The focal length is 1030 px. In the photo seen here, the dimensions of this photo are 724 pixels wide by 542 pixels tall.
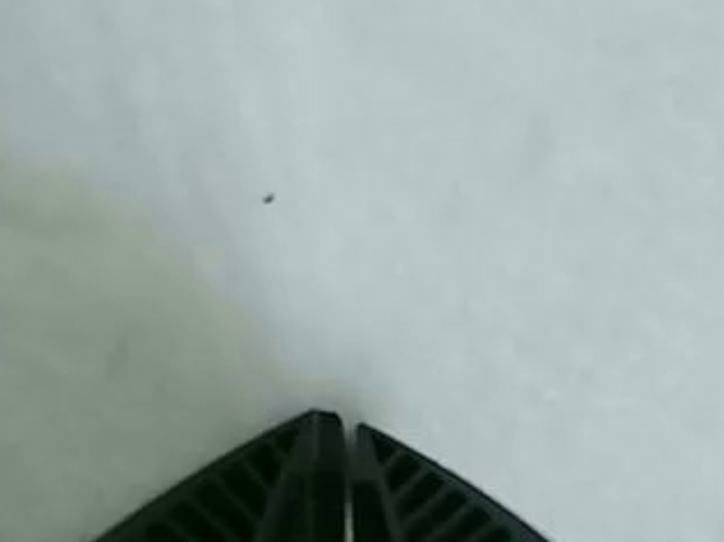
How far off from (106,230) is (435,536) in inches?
1.92

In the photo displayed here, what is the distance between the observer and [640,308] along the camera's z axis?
121 millimetres

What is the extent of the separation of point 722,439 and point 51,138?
0.281ft

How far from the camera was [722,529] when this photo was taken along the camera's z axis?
0.127 m

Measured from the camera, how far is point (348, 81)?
0.375 ft

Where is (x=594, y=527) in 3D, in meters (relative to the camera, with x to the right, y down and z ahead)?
(0.029, 0.032, 0.126)

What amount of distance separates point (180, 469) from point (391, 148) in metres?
0.045

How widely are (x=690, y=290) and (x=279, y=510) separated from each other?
0.054 m

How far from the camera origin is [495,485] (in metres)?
0.124

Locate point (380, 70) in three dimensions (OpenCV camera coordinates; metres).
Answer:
(0.002, -0.022, 0.114)

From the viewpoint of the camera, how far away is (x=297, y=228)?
0.384 feet

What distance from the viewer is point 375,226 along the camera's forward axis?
0.117 meters

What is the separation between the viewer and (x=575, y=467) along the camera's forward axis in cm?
12.4

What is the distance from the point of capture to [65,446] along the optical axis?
12.0 centimetres

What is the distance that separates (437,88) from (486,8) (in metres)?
0.010

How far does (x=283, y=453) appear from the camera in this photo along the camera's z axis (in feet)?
0.382

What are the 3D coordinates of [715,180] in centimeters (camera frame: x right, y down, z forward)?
(4.1, -1.0, 11.9)
